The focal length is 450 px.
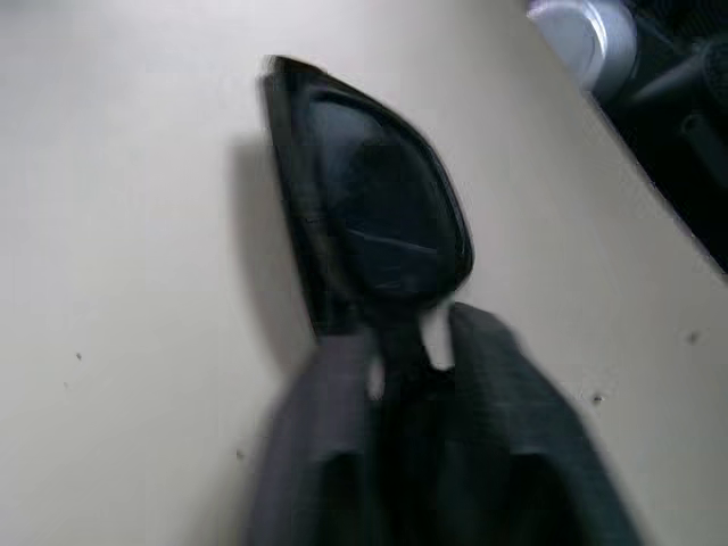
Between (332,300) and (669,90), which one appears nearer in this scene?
(332,300)

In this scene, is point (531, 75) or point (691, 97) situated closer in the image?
point (531, 75)

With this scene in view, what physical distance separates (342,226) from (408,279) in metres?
0.020

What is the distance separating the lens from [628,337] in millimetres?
120

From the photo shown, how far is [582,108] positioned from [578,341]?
0.079 metres

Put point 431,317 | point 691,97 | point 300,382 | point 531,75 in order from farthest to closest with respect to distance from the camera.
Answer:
point 691,97
point 531,75
point 431,317
point 300,382

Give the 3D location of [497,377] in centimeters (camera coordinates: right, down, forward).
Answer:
(2.1, 1.6, 7.3)

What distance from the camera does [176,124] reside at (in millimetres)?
121

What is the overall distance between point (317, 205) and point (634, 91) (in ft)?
1.006

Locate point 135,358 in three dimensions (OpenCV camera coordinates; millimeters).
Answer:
(-52, 18, 99)

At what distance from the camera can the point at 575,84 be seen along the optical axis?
14.9 centimetres

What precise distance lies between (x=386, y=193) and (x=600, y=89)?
0.280m

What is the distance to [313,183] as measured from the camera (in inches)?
4.01

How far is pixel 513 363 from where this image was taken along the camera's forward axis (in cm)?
7.7

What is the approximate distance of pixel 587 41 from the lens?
1.011 ft

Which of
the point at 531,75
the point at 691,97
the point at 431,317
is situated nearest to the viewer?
the point at 431,317

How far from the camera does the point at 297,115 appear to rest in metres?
0.106

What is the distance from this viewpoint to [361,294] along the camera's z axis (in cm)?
9.7

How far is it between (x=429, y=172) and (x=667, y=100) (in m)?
0.257

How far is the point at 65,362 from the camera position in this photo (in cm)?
9.7

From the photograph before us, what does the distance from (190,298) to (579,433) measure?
0.280 ft

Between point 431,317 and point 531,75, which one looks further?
point 531,75

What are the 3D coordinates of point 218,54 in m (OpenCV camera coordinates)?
(-0.044, -0.066, 0.131)
